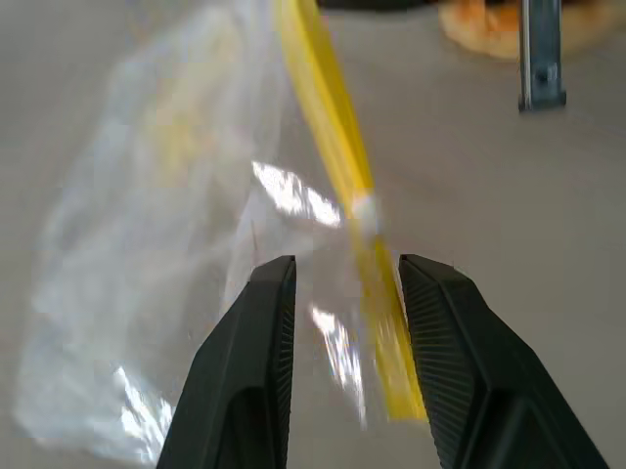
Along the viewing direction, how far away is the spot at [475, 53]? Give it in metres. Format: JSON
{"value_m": 0.229}
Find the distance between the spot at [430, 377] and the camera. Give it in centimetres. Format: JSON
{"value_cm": 7.7}
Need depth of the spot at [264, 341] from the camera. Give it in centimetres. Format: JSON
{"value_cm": 6.4}
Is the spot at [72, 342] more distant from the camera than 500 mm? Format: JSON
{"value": false}
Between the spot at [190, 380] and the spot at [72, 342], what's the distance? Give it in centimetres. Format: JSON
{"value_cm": 16.0}
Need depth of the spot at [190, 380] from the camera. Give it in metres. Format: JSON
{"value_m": 0.063}
